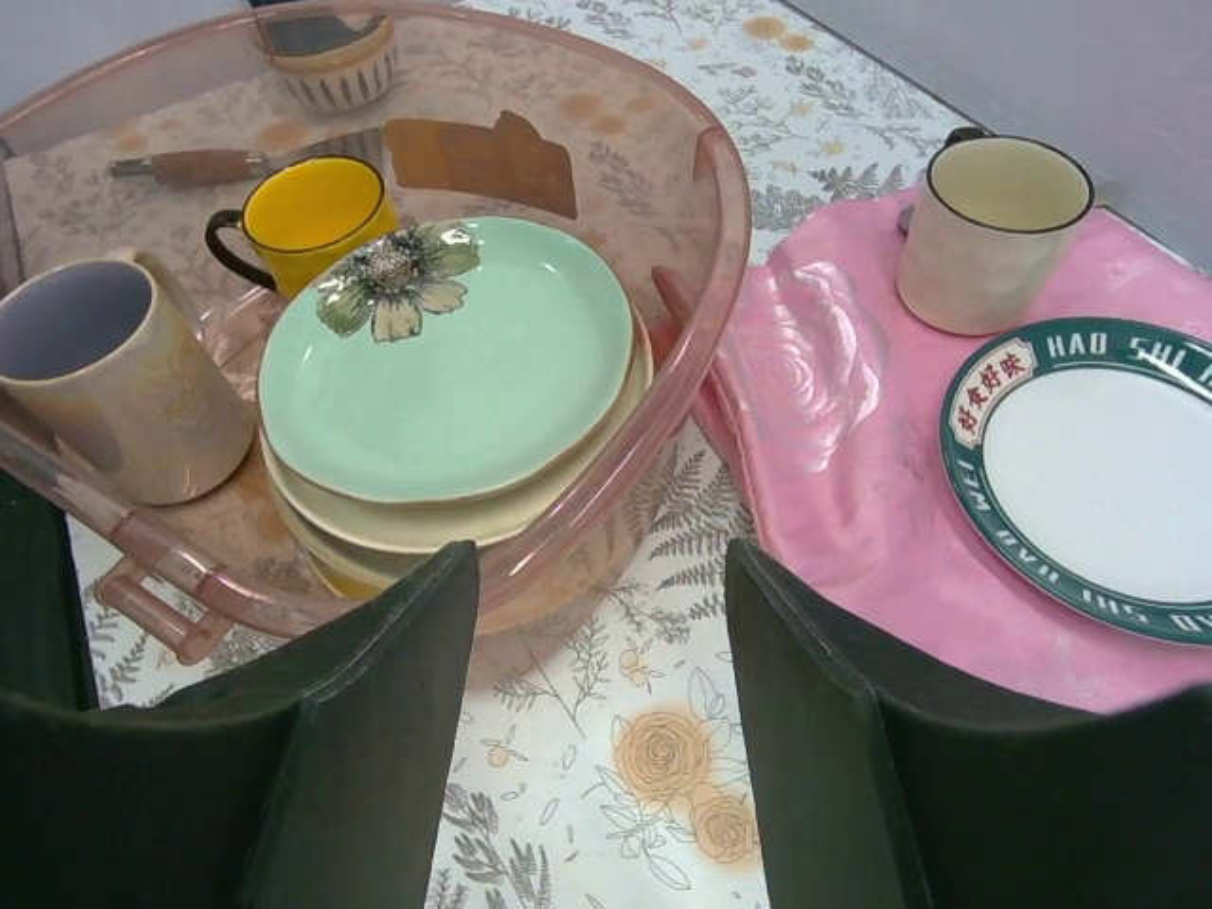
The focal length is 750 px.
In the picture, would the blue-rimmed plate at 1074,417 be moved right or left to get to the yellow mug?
left
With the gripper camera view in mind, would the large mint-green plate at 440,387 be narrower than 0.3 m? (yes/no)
yes
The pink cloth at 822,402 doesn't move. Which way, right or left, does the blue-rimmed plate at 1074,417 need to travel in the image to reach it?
left
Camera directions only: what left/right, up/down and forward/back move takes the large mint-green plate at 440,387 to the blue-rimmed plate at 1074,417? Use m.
0.350 m to the right; 0.014 m down; 0.030 m forward
